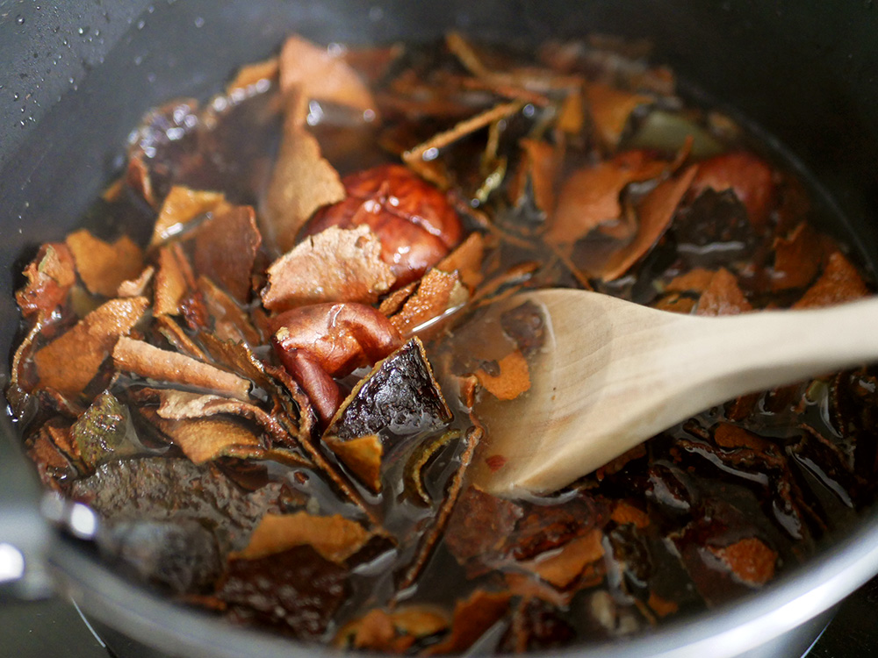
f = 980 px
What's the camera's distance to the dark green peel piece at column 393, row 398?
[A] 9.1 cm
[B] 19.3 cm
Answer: [B] 19.3 cm
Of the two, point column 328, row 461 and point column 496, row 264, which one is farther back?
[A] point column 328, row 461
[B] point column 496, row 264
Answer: [B] point column 496, row 264
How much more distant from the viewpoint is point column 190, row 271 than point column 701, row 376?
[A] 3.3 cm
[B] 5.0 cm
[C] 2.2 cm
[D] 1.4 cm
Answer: [B] 5.0 cm
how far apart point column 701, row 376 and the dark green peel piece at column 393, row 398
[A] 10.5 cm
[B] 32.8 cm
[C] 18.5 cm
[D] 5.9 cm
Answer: [D] 5.9 cm
